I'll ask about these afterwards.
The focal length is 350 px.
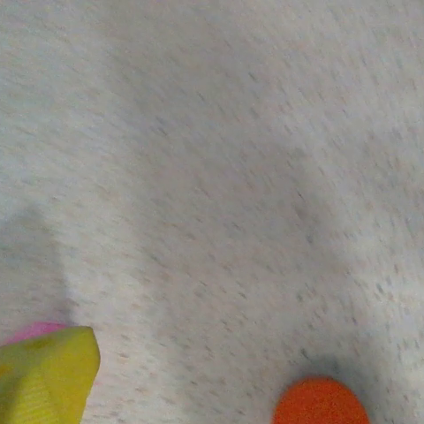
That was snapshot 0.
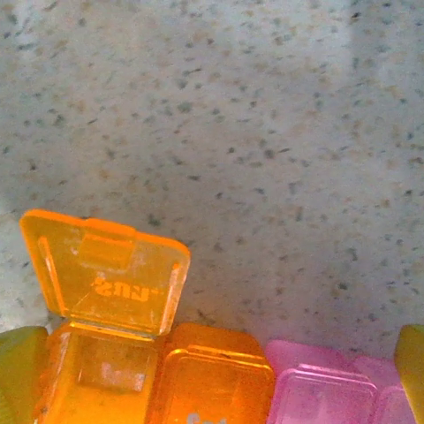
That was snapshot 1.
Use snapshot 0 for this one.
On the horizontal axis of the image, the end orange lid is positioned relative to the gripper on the right.
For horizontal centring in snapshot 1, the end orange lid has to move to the right.
